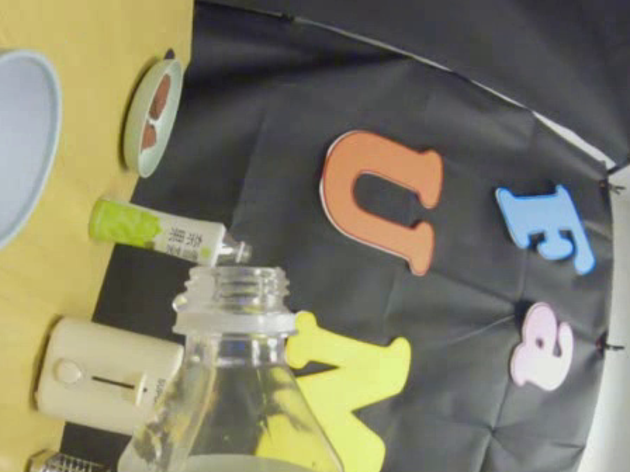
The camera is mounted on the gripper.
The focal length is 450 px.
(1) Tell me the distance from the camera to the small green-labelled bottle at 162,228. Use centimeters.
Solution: About 54.1 cm.
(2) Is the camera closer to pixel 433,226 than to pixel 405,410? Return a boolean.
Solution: False
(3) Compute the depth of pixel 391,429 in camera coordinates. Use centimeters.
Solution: About 83.7 cm.
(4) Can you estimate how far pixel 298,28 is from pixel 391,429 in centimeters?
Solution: About 106.3 cm.
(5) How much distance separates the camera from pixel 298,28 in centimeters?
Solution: About 100.6 cm.
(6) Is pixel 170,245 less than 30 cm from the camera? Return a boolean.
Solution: False
